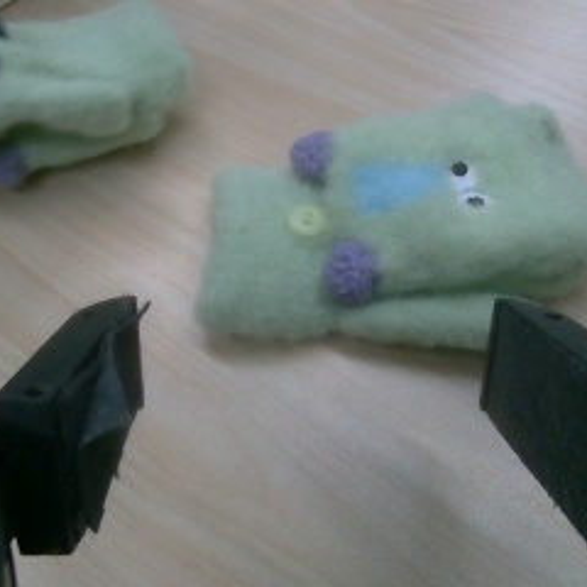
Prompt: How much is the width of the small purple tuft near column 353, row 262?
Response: 0.5 inches

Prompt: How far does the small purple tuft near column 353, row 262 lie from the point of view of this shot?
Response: 5.4 inches

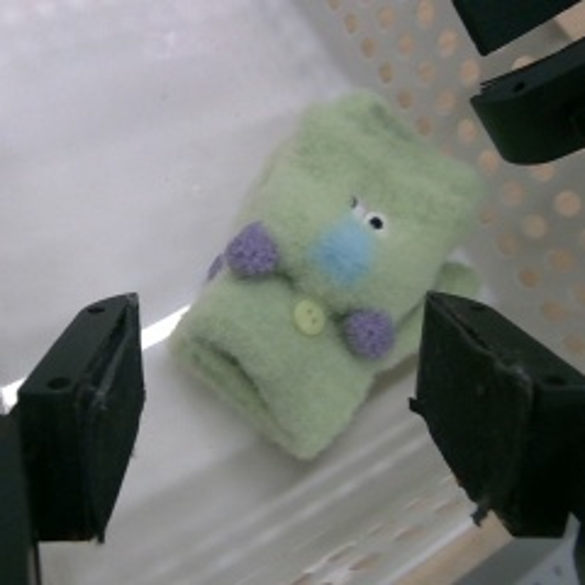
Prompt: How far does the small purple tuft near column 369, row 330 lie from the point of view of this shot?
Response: 6.4 inches

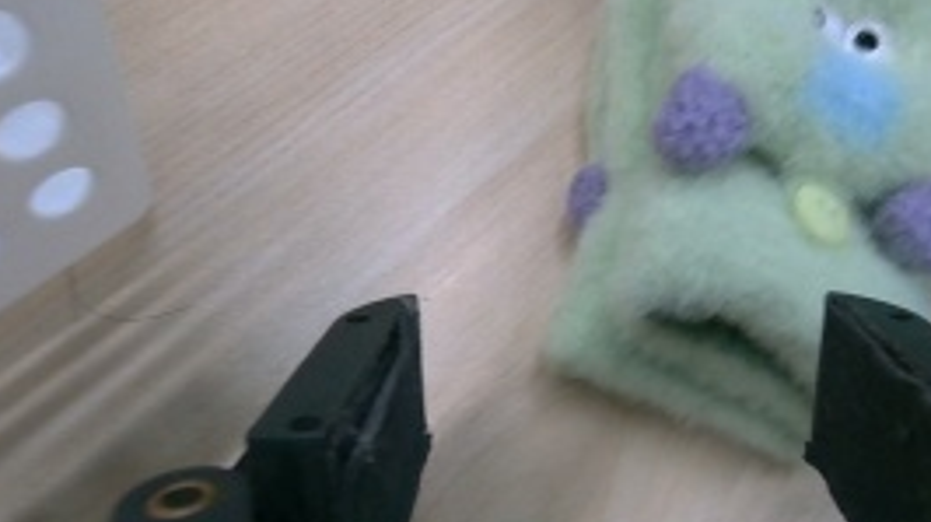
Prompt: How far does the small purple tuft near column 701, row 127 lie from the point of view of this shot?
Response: 5.0 inches

